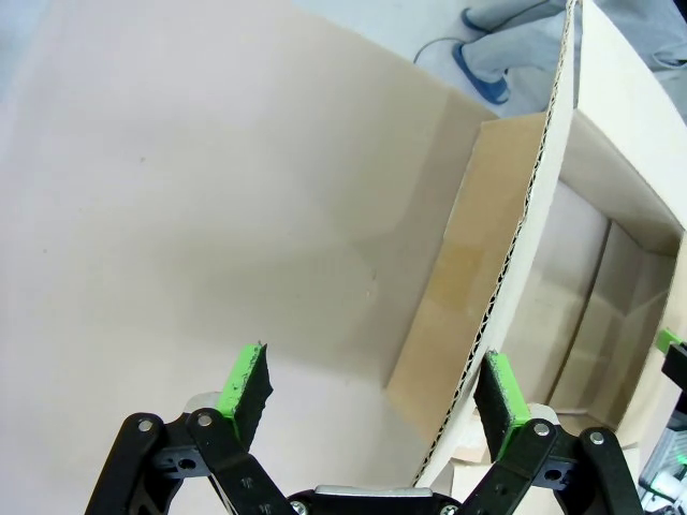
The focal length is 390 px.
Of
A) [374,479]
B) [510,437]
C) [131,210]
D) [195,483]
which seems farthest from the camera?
[374,479]

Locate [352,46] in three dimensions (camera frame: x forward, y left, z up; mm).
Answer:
(266, -7, 165)

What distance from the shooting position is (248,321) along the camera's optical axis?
27.9 centimetres

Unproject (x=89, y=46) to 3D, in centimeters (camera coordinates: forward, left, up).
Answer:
(20.3, 18.0, 15.3)

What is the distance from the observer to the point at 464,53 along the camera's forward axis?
1108mm

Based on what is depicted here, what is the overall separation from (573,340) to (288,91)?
0.41 m

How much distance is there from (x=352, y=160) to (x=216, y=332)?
0.531 ft

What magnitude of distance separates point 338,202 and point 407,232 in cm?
6.2

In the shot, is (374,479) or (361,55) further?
(374,479)

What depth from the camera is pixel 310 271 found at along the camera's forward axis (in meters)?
0.29

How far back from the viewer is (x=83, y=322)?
237 millimetres

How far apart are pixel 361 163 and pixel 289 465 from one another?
261 millimetres

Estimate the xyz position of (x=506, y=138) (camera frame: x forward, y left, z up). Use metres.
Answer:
(0.283, -0.130, 0.099)

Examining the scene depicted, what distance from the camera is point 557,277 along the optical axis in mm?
375

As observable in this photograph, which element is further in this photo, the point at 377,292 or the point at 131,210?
the point at 377,292

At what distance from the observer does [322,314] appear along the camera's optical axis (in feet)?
0.97

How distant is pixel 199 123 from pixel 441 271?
217mm

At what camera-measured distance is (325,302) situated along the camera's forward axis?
0.970 ft

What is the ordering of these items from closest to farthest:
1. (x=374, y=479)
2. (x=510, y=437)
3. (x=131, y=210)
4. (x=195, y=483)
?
1. (x=510, y=437)
2. (x=131, y=210)
3. (x=195, y=483)
4. (x=374, y=479)

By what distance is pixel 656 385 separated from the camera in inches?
12.69

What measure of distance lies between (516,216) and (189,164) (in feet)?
0.75

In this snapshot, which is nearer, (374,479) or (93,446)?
(93,446)

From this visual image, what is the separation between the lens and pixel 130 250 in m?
0.24
